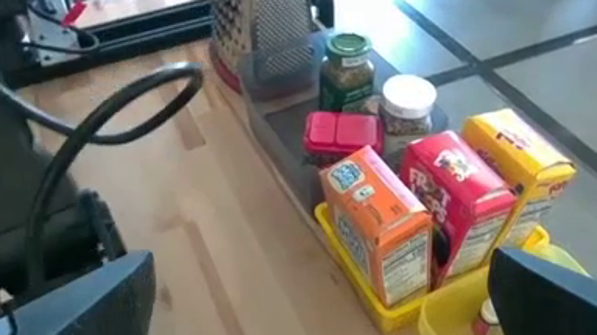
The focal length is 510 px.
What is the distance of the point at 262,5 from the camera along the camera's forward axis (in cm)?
53.4

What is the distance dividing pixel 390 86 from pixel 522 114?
1653mm

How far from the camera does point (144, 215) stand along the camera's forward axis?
19.02 inches

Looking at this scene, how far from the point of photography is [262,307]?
41.4 cm

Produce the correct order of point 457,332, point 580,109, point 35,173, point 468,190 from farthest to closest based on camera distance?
1. point 580,109
2. point 457,332
3. point 468,190
4. point 35,173

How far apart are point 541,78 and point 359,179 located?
1.995 metres

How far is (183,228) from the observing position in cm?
47.4

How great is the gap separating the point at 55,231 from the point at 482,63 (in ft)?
6.906

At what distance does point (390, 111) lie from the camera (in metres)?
0.430

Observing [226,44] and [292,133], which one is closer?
[292,133]

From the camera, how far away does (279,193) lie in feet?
1.651

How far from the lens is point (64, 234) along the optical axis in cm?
28.5

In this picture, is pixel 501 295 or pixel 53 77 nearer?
pixel 501 295

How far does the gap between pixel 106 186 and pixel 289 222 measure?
0.632 ft

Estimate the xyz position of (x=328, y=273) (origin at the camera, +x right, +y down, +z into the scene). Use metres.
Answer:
(0.026, 0.092, 0.438)

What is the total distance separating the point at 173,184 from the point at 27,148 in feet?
0.762

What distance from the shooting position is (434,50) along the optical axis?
220.3 centimetres

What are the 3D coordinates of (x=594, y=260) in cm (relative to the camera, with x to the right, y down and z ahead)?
(84.2, 26.7, 143.9)

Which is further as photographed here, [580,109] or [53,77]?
[580,109]

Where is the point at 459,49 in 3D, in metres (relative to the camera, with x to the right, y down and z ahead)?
(0.687, -0.506, 2.207)

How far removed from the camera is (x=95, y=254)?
299 mm

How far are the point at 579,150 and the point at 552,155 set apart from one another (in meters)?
1.619

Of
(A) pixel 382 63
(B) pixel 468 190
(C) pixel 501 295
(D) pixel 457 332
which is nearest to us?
(C) pixel 501 295
